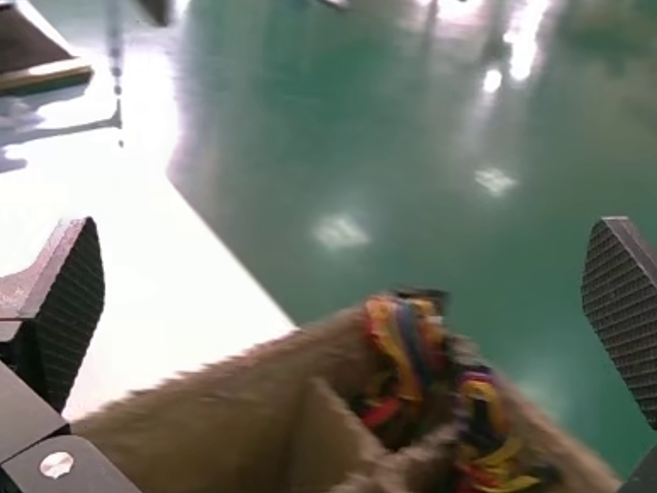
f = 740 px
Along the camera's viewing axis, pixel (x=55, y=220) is 102.6 cm out.
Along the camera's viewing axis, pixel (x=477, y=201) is 256.8 cm out.
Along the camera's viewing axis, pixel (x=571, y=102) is 333.3 cm out.
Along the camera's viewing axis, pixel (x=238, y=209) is 234.2 cm out.
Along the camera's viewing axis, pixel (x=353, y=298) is 207.6 cm out.
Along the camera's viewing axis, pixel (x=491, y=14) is 421.8 cm out.
